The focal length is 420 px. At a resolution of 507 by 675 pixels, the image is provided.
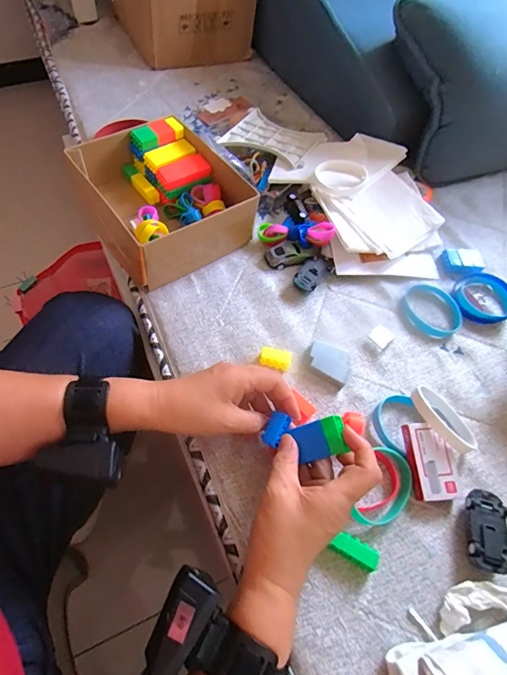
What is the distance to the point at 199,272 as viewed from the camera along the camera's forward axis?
52.9 centimetres

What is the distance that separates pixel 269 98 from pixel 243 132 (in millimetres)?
181

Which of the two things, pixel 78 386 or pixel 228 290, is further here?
pixel 228 290

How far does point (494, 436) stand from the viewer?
0.463 m

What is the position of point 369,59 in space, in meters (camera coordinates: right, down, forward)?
(0.177, -0.437, 0.655)

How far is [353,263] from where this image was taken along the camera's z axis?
1.798 feet

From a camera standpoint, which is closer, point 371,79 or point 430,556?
point 430,556

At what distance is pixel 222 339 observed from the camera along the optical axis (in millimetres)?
482

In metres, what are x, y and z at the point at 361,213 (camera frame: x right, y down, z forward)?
(0.140, -0.168, 0.568)

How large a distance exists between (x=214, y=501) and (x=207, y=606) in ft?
0.317

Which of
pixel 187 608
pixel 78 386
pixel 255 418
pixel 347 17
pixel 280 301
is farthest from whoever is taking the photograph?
pixel 347 17

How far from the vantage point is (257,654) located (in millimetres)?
300

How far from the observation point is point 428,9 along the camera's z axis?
0.574 metres

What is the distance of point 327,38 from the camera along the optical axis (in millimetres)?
707

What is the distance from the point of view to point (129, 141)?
0.560 meters

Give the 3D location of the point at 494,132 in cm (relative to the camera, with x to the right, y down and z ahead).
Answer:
(32.7, -28.6, 60.3)

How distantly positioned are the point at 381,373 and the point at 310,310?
4.25 inches

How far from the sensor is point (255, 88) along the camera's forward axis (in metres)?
0.798

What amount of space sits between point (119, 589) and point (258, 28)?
1.077 meters

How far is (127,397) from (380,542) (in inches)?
10.11

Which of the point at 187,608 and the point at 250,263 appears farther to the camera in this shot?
the point at 250,263

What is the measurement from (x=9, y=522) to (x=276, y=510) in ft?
0.903

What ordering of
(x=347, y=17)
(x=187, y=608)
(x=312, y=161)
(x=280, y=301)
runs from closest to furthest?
(x=187, y=608), (x=280, y=301), (x=312, y=161), (x=347, y=17)
